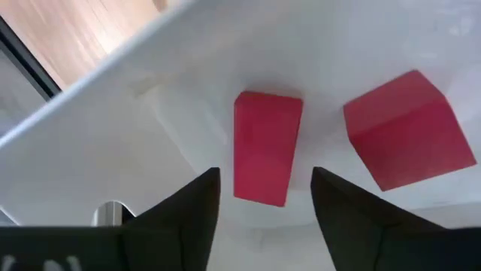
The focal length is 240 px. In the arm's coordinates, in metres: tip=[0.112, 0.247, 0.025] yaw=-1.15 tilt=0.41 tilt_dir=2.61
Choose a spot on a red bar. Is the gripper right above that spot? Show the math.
Red bar: at (267, 147)
Going straight down, the gripper lands at: (273, 162)
Offset right in the image ≈ -0.003 m
Offset up in the image ≈ 0.008 m
Image right, in the arm's axes = (cos(yaw), sin(yaw)) = (cos(-1.15), sin(-1.15)) = (0.408, -0.913)
Image up, in the arm's axes = (-sin(yaw), cos(yaw)) = (0.913, 0.408)
Move = offset right × image right + offset up × image up = -0.003 × (0.408, -0.913) + 0.008 × (0.913, 0.408) = (0.006, 0.006) m
New position = tip + move = (0.112, 0.247) + (0.006, 0.006) = (0.118, 0.253) m
Distance to move = √(0.006² + 0.006²) = 0.008 m
Lined up (within 0.02 m)? 0.008 < 0.02, so yes
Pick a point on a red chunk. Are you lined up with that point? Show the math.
Red chunk: at (407, 141)
Going straight down, the gripper lands at: (273, 162)
Offset right in the image ≈ 0.049 m
Offset up in the image ≈ 0.028 m
Image right, in the arm's axes = (cos(yaw), sin(yaw)) = (cos(-1.15), sin(-1.15)) = (0.408, -0.913)
Image up, in the arm's axes = (-sin(yaw), cos(yaw)) = (0.913, 0.408)
Move = offset right × image right + offset up × image up = 0.049 × (0.408, -0.913) + 0.028 × (0.913, 0.408) = (0.046, -0.033) m
New position = tip + move = (0.112, 0.247) + (0.046, -0.033) = (0.158, 0.214) m
Distance to move = √(0.046² + (-0.033)²) = 0.057 m
Lined up (within 0.02 m)? 0.057 ≥ 0.02, so no
